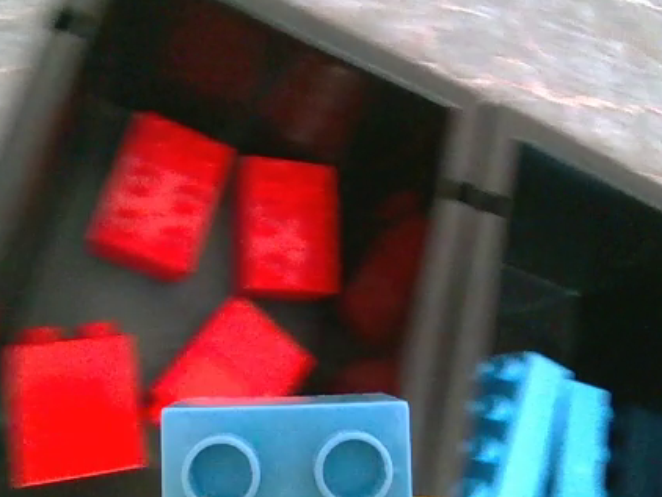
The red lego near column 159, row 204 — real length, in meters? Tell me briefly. Estimated 0.050 meters.
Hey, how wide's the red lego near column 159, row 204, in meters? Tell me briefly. That'd be about 0.035 meters.
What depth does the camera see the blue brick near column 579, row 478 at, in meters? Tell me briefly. About 0.226 meters from the camera.
